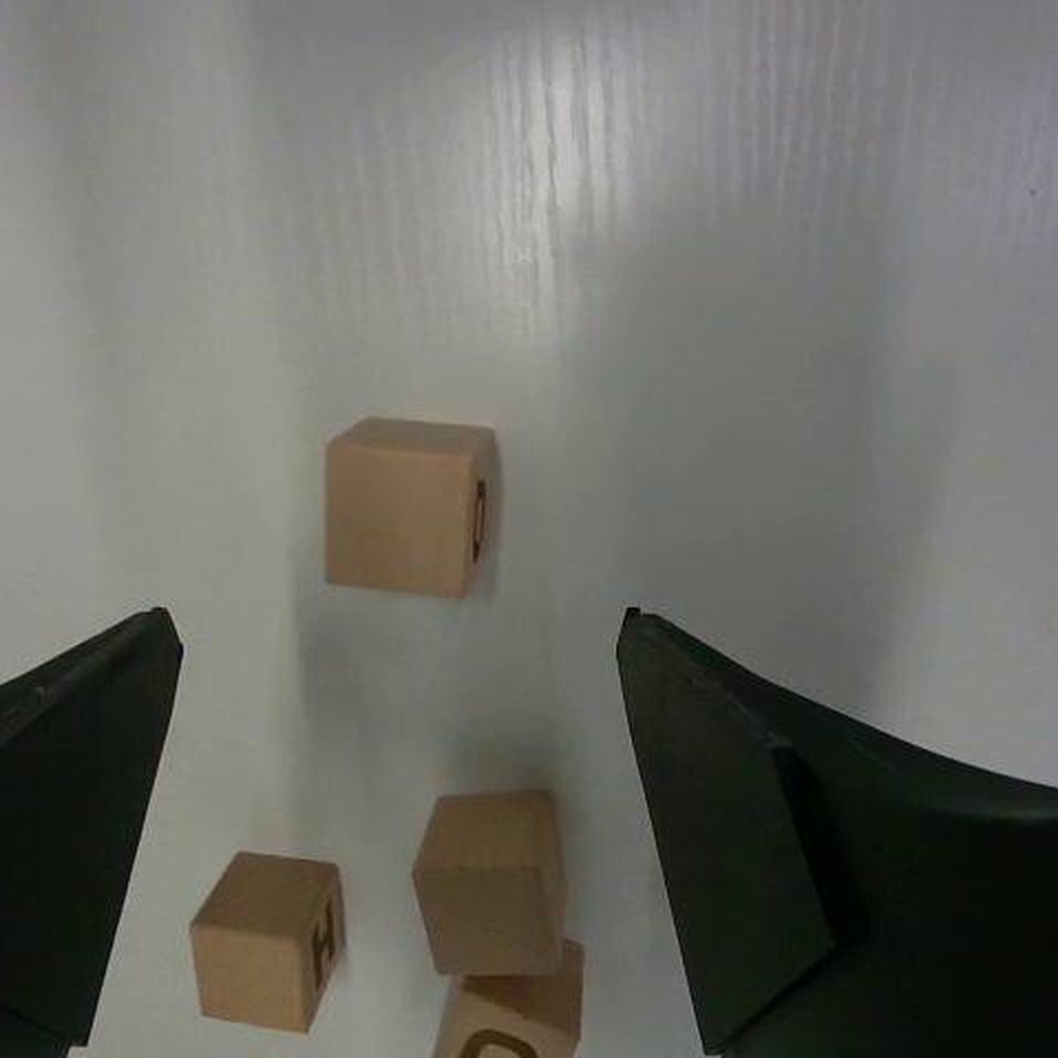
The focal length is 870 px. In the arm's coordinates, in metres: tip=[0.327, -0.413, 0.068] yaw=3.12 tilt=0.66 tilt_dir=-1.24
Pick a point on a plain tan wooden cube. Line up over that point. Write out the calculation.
Plain tan wooden cube: pixel (270, 926)
Where the gripper would land: (430, 590)
Gap right in the picture ~ -0.042 m
Gap up in the picture ~ -0.093 m
Picture right, in the arm's axes = (cos(yaw), sin(yaw)) = (cos(3.12), sin(3.12)) = (-1.000, 0.022)
Picture up, in the arm's axes = (-sin(yaw), cos(yaw)) = (-0.022, -1.000)
Move = gap right * picture right + gap up * picture up = -0.042 * (-1.000, 0.022) + (-0.093) * (-0.022, -1.000) = (0.044, 0.092) m
New position = tip + move = (0.327, -0.413) + (0.044, 0.092) = (0.371, -0.321) m
Length of the move = sqrt(0.044**2 + 0.092**2) = 0.102 m
Lined up to begin with (within 0.02 m)? 0.102 >= 0.02, so no
